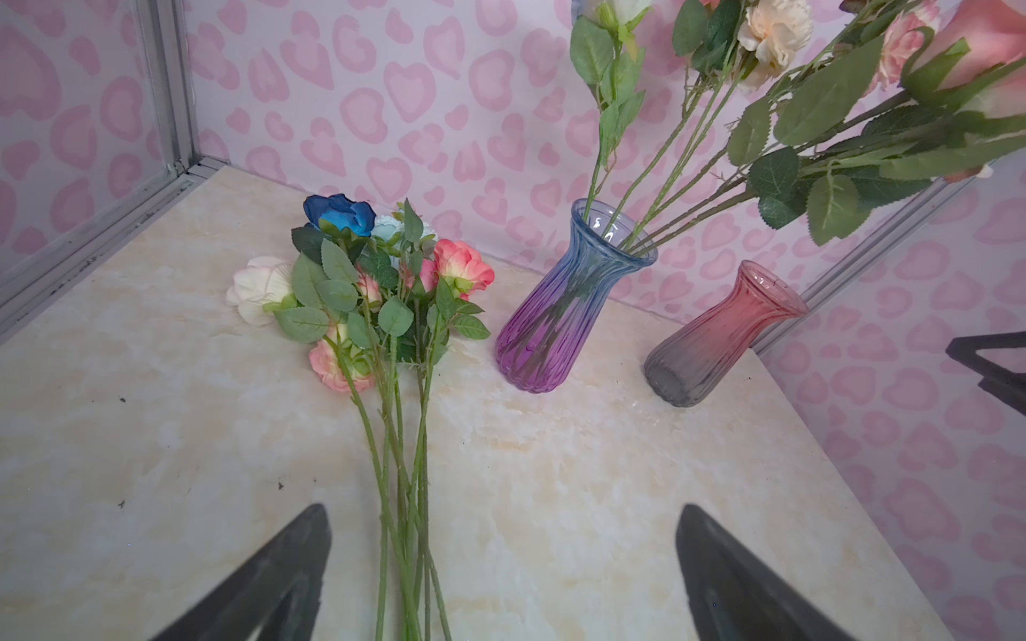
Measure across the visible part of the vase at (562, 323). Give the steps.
Actual size ≈ 23.2 cm
Edge pixels: (525, 390), (624, 214)
Size in the image = √((624 − 525)² + (390 − 214)²) = 202 px
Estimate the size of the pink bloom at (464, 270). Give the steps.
Actual size ≈ 8.3 cm
Edge pixels: (436, 245), (484, 288)
Size in the image = √((484 − 436)² + (288 − 245)²) = 64 px
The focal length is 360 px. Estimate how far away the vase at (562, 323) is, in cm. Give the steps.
Distance = focal length × actual size / size in the image = 360 × 23.2 / 202 = 41.3 cm
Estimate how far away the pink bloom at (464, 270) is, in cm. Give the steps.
Distance = focal length × actual size / size in the image = 360 × 8.3 / 64 = 46.7 cm
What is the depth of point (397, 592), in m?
0.28
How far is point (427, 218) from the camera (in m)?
0.65
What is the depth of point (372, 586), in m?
0.28
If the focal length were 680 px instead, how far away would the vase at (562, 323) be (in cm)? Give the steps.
Distance = focal length × actual size / size in the image = 680 × 23.2 / 202 = 78.1 cm
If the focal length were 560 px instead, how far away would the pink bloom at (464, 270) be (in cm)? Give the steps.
Distance = focal length × actual size / size in the image = 560 × 8.3 / 64 = 72.6 cm
